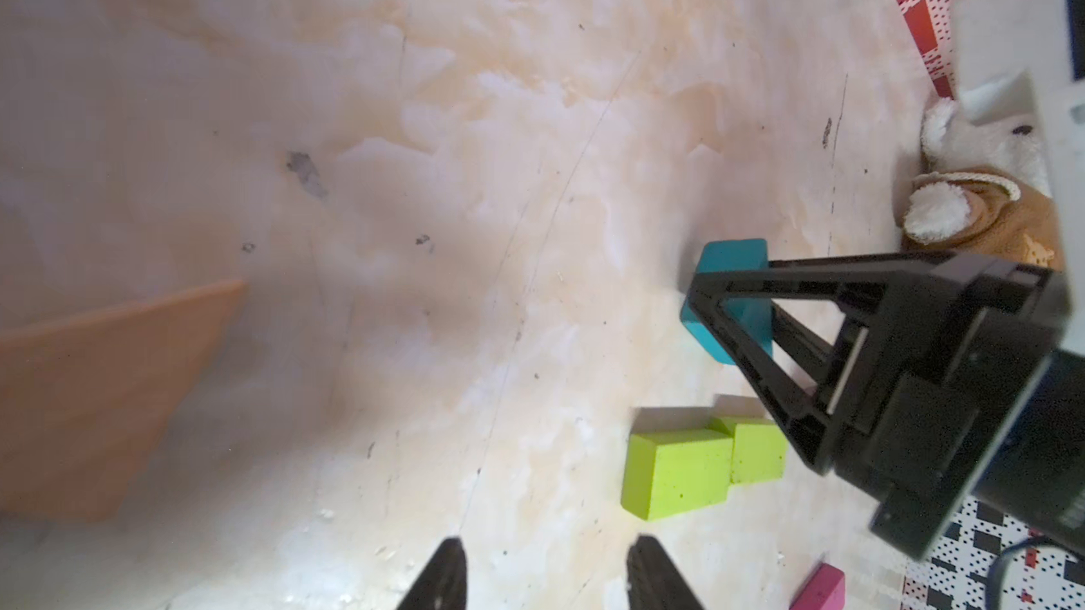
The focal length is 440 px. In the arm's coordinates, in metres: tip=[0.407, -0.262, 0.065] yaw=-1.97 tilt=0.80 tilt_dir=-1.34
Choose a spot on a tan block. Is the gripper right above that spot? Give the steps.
Tan block: at (55, 396)
Where the gripper would land: (443, 489)
Gap right in the picture: about -0.074 m
Gap up in the picture: about 0.042 m
Picture right, in the arm's axes = (cos(yaw), sin(yaw)) = (cos(-1.97), sin(-1.97)) = (-0.389, -0.921)
Picture up, in the arm's axes = (-sin(yaw), cos(yaw)) = (0.921, -0.389)
Move = gap right * picture right + gap up * picture up = -0.074 * (-0.389, -0.921) + 0.042 * (0.921, -0.389) = (0.067, 0.052) m
Goal = tip + move = (0.407, -0.262) + (0.067, 0.052) = (0.474, -0.210) m
Length of the move = sqrt(0.067^2 + 0.052^2) = 0.085 m
Lined up (within 0.02 m)? 0.085 >= 0.02, so no
